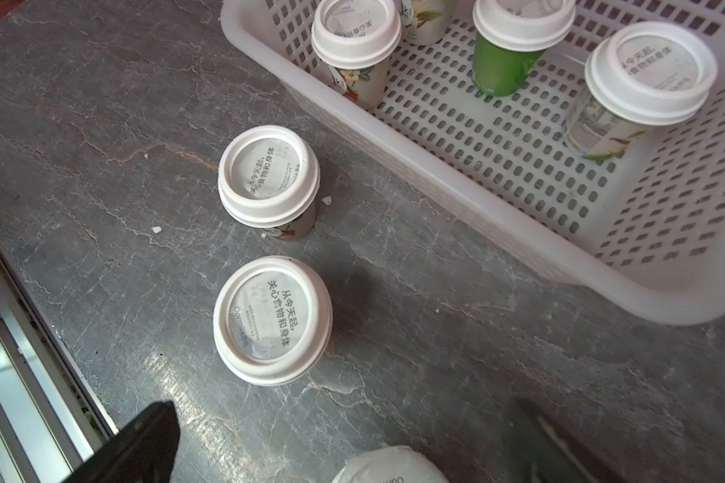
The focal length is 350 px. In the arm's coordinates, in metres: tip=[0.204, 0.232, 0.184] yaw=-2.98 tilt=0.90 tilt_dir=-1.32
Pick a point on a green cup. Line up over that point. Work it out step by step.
Green cup: at (501, 66)
Where the gripper would land: (363, 408)
Offset right in the picture ≈ 0.122 m
Offset up in the picture ≈ 0.239 m
Picture right, in the arm's axes = (cos(yaw), sin(yaw)) = (cos(-2.98), sin(-2.98)) = (-0.987, -0.161)
Picture up, in the arm's axes = (-sin(yaw), cos(yaw)) = (0.161, -0.987)
Move = offset right × picture right + offset up × picture up = 0.122 × (-0.987, -0.161) + 0.239 × (0.161, -0.987) = (-0.082, -0.256) m
New position = tip + move = (0.204, 0.232) + (-0.082, -0.256) = (0.122, -0.024) m
Distance to move = √((-0.082)² + (-0.256)²) = 0.269 m
Lined up already (within 0.02 m)? 0.269 ≥ 0.02, so no
